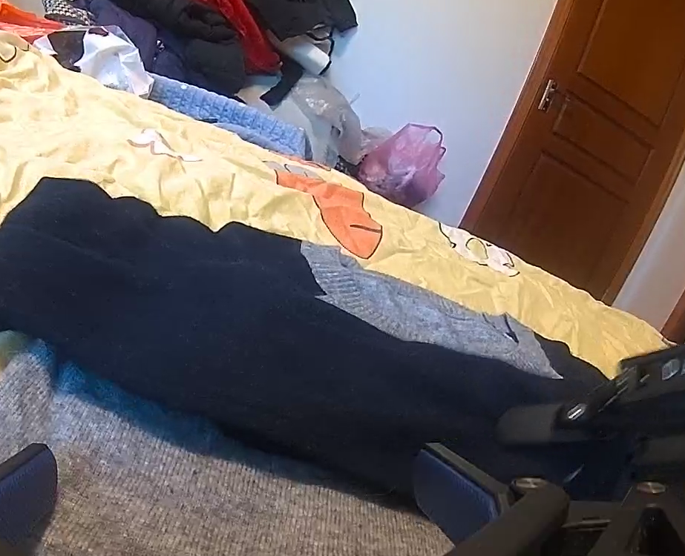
Input: Depth reading at the spot at (x=628, y=50)?
Output: approx. 7.0 ft
Input: depth of the spot at (x=594, y=234)
Output: approx. 8.1 ft
Input: Compared with the spot at (x=476, y=116), is the spot at (x=107, y=491) farther from the camera? (yes/no)
Output: no
Input: the depth at the spot at (x=338, y=184)?
Output: approx. 1.8 ft
Input: quick check: the spot at (x=602, y=259) or the spot at (x=306, y=57) closer to cam?
Output: the spot at (x=306, y=57)
